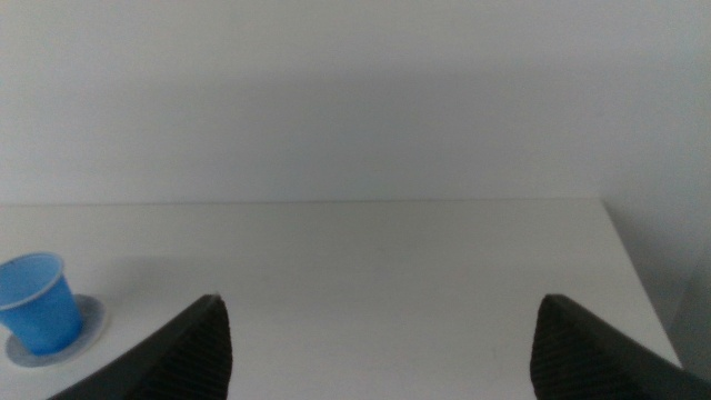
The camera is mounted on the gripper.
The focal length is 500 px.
How far sideways must you move the gripper to be aligned with the cup at (40,316) (millimetres)? Roughly is fine.
Left 282 millimetres
distance from camera to the cup at (40,316) (millimetres)? Roughly is fine.
442 millimetres
